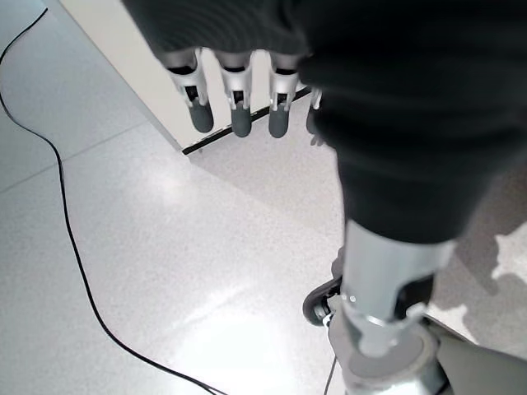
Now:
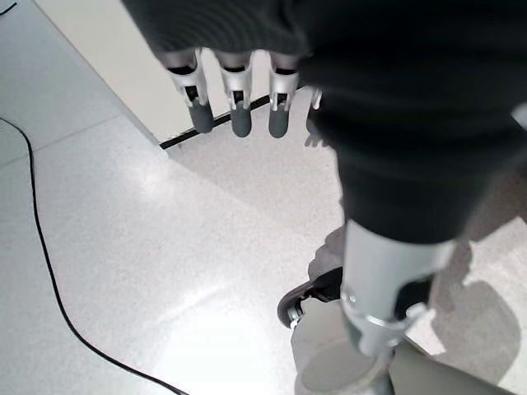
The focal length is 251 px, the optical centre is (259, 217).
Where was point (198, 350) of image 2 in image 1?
[227, 348]
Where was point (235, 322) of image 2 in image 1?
[261, 321]
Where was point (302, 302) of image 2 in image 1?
[328, 300]
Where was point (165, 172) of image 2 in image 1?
[188, 177]
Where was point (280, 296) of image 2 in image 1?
[305, 294]
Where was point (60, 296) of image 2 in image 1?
[93, 298]
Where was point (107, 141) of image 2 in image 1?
[131, 149]
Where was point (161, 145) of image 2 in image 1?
[183, 151]
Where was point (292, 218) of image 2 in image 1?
[314, 218]
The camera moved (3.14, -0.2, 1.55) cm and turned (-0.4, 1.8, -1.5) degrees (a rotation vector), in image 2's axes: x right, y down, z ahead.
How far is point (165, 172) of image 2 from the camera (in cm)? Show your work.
In image 1: (188, 177)
Lens distortion: small
Without the rotation = (188, 177) rotated by (0.4, -1.8, 1.5) degrees = (180, 173)
Shift in x = 180 − 165 = 15 px
Pixels from centre = 180 − 259 = -79 px
Depth = (focal length × move right − pixels from centre × move ahead) / shift = (251 × 3.14 − (-79) × 1.55) / 15 = (788.14 − (-122.45)) / 15 = 910.59 / 15 = 60.7 cm
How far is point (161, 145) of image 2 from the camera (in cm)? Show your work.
In image 1: (183, 151)
Lens distortion: small
Without the rotation = (183, 151) rotated by (0.4, -1.8, 1.5) degrees = (176, 146)
Shift in x = 176 − 161 = 15 px
Pixels from centre = 176 − 259 = -83 px
Depth = (focal length × move right − pixels from centre × move ahead) / shift = (251 × 3.14 − (-83) × 1.55) / 15 = (788.14 − (-128.65)) / 15 = 916.79 / 15 = 61.1 cm
